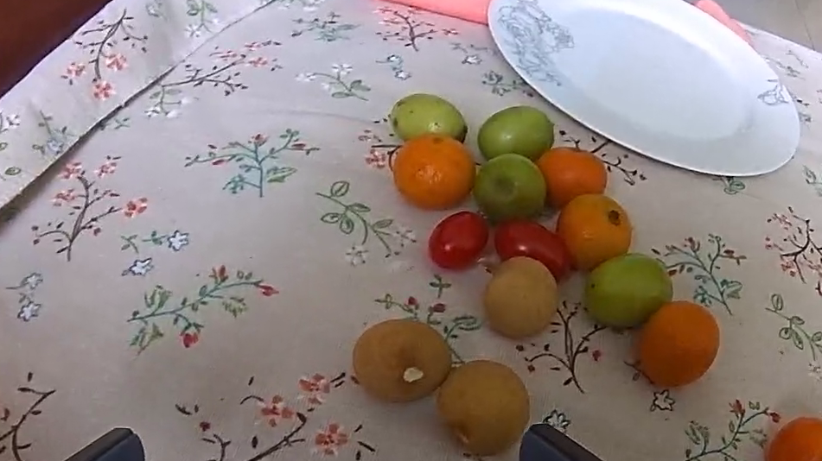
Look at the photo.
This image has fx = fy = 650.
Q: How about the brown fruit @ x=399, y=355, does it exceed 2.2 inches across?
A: No
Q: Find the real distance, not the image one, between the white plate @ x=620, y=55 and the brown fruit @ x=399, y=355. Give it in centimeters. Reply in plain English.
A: The brown fruit @ x=399, y=355 lies at a distance from the white plate @ x=620, y=55 of about 27.4 centimeters.
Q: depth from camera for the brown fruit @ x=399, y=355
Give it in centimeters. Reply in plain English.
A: Seen from the camera, the brown fruit @ x=399, y=355 lies at a depth of 19.5 centimeters.
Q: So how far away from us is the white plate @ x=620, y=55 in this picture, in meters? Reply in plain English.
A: In this image, the depth of the white plate @ x=620, y=55 is roughly 0.353 meters.
